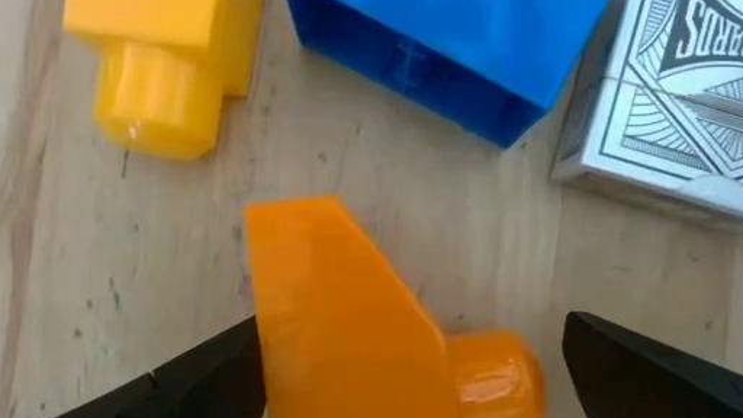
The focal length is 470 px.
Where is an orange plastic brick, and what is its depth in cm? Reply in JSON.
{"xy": [391, 395], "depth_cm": 8.9}
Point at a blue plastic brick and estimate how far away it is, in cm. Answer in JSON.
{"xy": [472, 47], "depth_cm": 9.4}
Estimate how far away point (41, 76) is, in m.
0.126
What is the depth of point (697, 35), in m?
0.107
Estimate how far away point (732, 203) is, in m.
0.107
